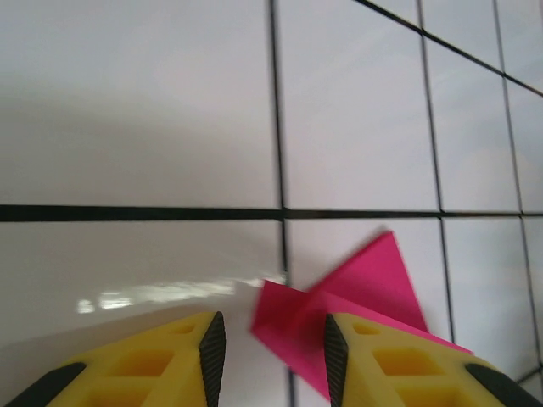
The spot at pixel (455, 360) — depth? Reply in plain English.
6.5 cm.

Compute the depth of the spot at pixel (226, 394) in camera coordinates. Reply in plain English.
I'd estimate 9.7 cm.

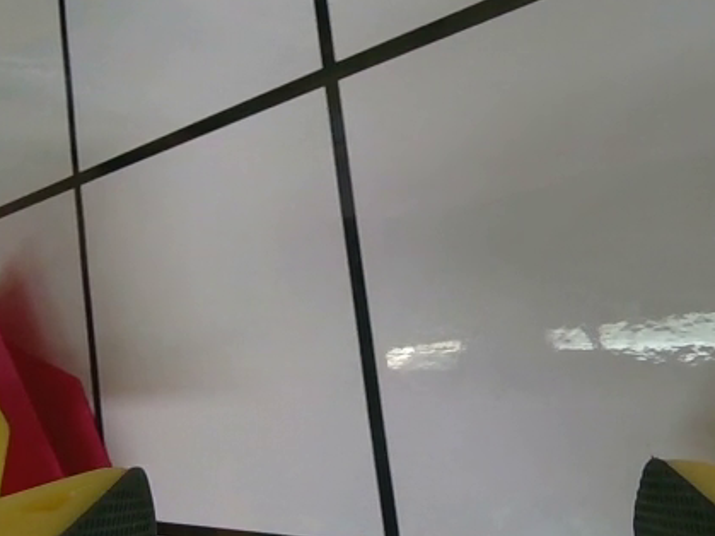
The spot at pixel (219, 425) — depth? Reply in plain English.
16.7 cm.

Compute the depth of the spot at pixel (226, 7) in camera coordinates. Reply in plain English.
I'd estimate 16.3 cm.

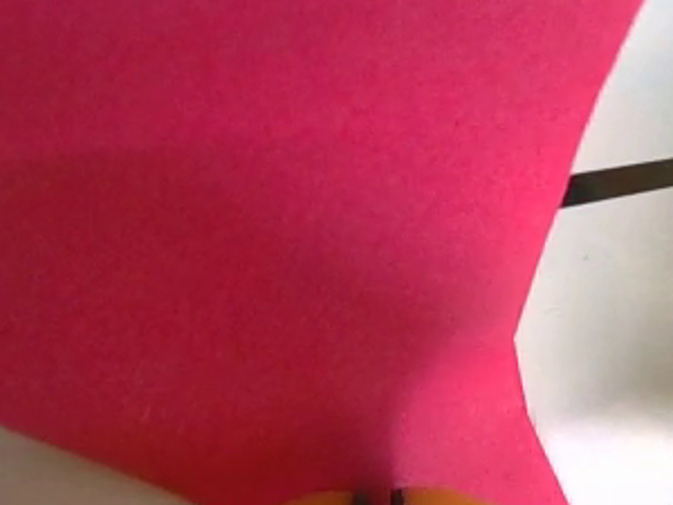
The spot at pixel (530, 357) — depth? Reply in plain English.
10.8 cm.

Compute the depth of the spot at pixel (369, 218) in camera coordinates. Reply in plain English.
I'd estimate 8.4 cm.

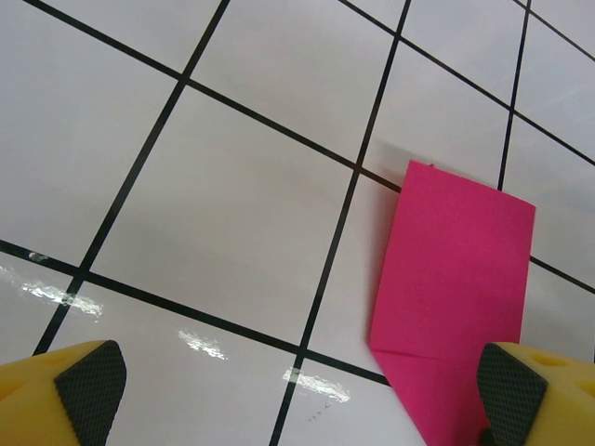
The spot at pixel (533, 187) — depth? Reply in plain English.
24.9 cm.

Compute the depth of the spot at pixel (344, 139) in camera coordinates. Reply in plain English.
I'd estimate 20.2 cm.

